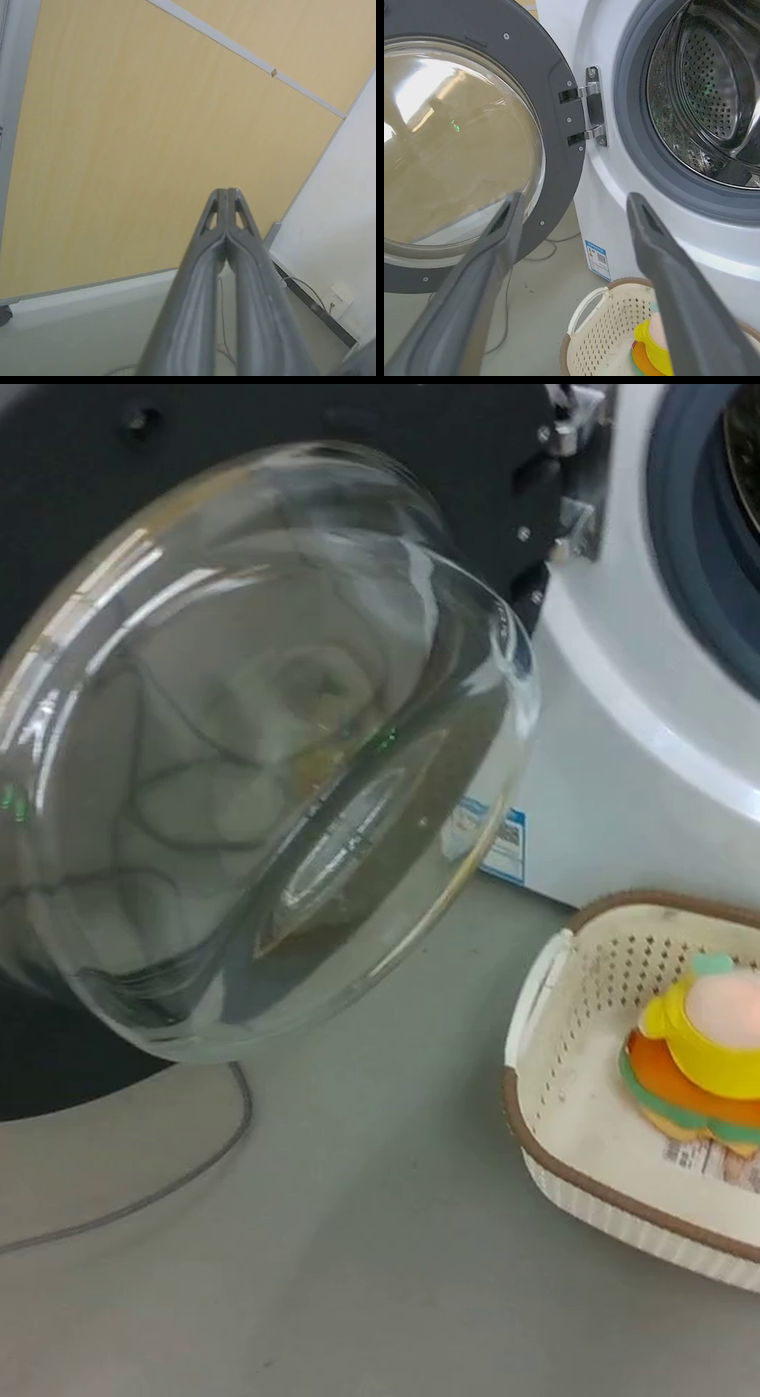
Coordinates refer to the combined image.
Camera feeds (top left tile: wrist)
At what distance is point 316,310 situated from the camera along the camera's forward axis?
3.377ft

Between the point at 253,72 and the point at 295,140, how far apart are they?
0.344m

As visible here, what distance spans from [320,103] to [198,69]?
512 mm

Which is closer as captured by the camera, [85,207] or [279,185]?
[85,207]

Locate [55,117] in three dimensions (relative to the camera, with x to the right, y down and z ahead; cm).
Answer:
(-23.7, -12.8, 49.9)

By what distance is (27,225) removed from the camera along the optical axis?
585mm

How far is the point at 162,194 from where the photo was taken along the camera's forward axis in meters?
0.711

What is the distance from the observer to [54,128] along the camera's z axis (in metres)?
0.509

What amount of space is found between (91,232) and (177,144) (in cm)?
30.3

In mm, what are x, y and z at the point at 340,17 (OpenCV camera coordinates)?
(443, -506, 665)

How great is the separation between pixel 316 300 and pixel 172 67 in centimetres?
106.2

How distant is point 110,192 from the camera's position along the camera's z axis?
0.636m

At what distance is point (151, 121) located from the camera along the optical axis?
23.05 inches

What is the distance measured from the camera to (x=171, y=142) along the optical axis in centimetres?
63.8

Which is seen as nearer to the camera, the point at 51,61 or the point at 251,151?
the point at 51,61

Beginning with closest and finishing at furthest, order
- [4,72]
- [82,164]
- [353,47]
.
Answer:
[4,72] < [82,164] < [353,47]

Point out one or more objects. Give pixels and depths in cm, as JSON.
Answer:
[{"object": "wood-toned wall panel", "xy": [107, 156], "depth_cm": 58.6}]

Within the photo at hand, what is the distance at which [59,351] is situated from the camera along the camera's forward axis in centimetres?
67.2
